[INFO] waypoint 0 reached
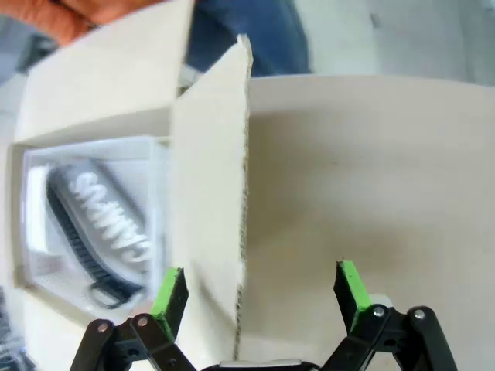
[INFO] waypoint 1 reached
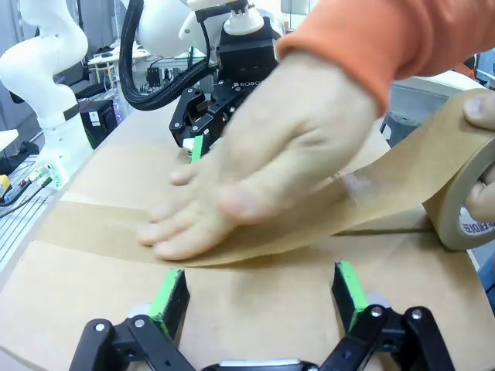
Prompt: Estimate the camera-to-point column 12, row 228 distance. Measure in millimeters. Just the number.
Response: 504

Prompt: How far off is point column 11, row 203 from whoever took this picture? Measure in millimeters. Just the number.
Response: 564

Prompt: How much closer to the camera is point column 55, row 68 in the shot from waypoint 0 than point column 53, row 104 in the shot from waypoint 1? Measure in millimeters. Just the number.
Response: 199

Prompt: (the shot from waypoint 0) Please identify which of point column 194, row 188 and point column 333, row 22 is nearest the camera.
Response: point column 194, row 188

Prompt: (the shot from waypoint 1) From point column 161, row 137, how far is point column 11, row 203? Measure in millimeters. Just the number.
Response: 487

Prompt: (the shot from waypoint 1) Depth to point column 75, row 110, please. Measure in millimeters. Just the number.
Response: 563

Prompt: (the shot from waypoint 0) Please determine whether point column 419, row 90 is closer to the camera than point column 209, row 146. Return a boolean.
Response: false

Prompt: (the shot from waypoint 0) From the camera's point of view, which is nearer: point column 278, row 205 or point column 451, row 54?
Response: point column 278, row 205

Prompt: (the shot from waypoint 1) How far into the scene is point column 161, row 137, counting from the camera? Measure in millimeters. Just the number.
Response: 532

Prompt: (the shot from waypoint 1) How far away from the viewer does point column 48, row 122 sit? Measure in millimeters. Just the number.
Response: 523

